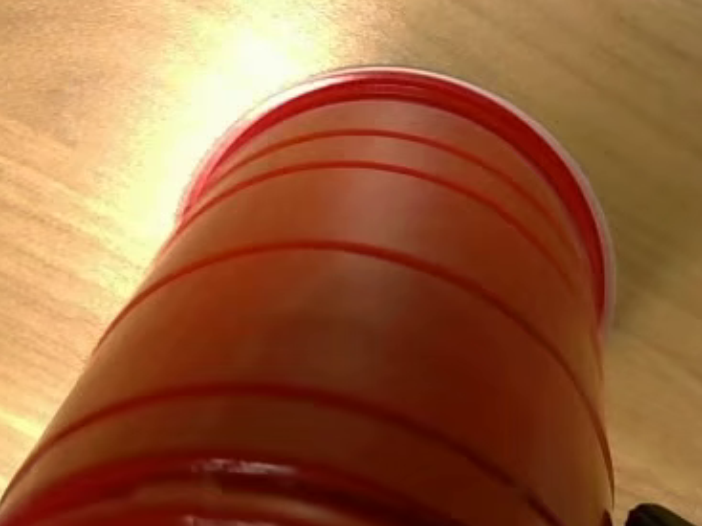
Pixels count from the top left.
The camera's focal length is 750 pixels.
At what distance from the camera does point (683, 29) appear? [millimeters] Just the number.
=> 138
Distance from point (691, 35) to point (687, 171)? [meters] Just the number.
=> 0.025
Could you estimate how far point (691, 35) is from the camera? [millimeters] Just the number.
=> 139
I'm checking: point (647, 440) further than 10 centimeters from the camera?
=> yes
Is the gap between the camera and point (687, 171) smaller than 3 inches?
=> no
